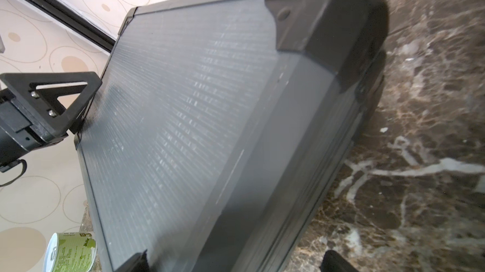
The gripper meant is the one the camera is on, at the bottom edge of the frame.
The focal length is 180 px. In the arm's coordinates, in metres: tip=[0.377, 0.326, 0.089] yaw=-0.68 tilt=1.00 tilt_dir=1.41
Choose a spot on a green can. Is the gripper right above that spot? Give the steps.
Green can: at (72, 249)
Where the gripper would land: (235, 261)
Gap right in the image ≈ -0.410 m
Gap up in the image ≈ -0.020 m (measured parallel to the ground, though from here the point appears above the landing spot)
Image right, in the arm's axes = (cos(yaw), sin(yaw)) = (cos(-0.68), sin(-0.68)) = (0.778, -0.629)
Image up, in the arm's axes = (-sin(yaw), cos(yaw)) = (0.629, 0.778)
Move = gap right * image right + gap up * image up = -0.410 * (0.778, -0.629) + (-0.020) * (0.629, 0.778) = (-0.332, 0.242) m
Target = tip + move = (0.377, 0.326) + (-0.332, 0.242) = (0.045, 0.568) m
Length of the move = sqrt((-0.332)^2 + 0.242^2) = 0.411 m
Lined up (within 0.02 m)? 0.411 >= 0.02, so no
